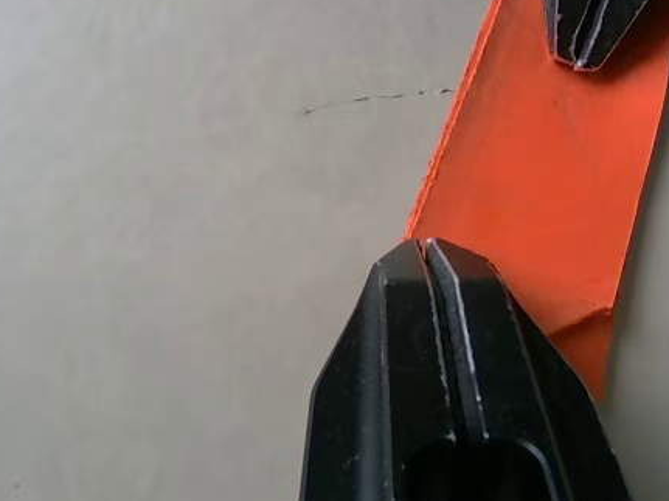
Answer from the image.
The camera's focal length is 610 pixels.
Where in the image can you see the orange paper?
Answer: column 548, row 186
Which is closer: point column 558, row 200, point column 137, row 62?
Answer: Point column 558, row 200.
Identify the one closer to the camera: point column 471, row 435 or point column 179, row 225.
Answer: Point column 471, row 435.
